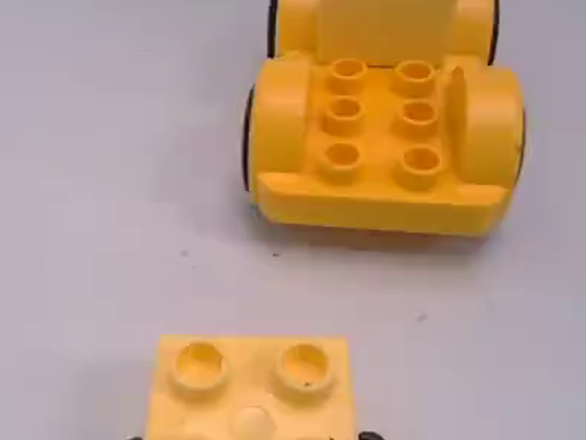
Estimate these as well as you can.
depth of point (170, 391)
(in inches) 3.5 in
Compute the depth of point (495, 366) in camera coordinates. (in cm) 11.7 cm
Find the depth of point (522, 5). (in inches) 8.4 in
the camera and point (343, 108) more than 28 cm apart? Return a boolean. False
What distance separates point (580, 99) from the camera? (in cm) 17.7 cm
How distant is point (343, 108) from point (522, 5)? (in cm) 11.5 cm
